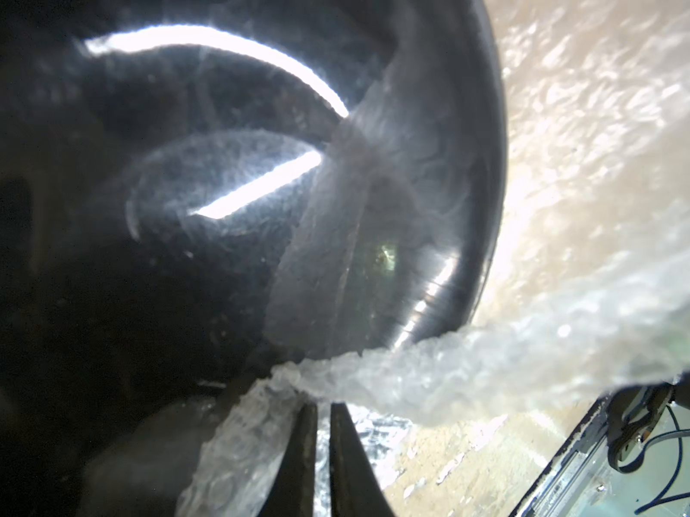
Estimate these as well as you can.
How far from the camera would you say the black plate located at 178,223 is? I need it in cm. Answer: 7.0 centimeters from the camera.
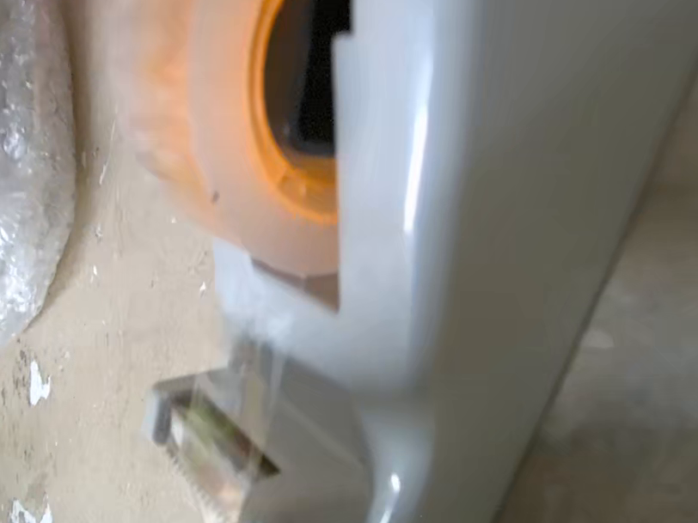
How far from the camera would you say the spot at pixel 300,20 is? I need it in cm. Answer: 6.7 centimeters from the camera.
